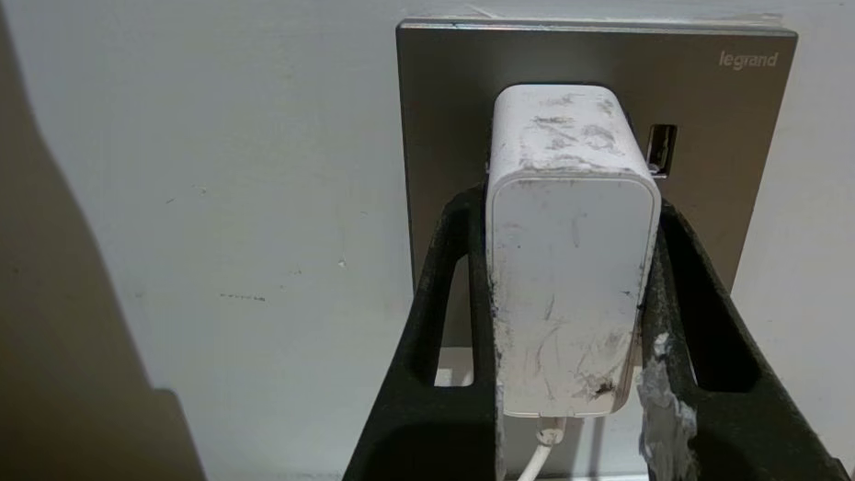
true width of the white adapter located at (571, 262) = 30 mm
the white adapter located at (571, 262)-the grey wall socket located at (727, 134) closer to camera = The white adapter
